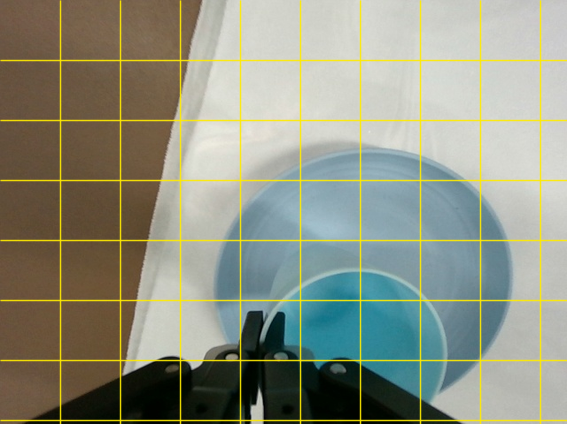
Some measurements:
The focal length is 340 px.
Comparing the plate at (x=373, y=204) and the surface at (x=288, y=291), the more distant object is the plate at (x=373, y=204).
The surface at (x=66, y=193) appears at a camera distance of 238 mm.
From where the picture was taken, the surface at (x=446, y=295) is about 244 mm away.
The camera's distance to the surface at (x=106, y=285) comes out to 256 mm.
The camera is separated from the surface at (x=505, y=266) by 232 mm.
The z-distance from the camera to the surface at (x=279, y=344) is 132 mm.
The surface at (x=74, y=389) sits 281 mm from the camera.
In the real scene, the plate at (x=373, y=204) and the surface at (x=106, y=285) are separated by 203 mm, point to point.
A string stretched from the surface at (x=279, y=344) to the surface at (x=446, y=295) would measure 162 mm.
